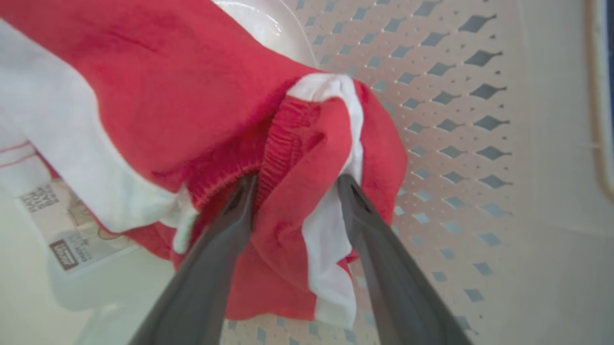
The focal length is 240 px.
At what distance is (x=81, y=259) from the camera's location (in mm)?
122
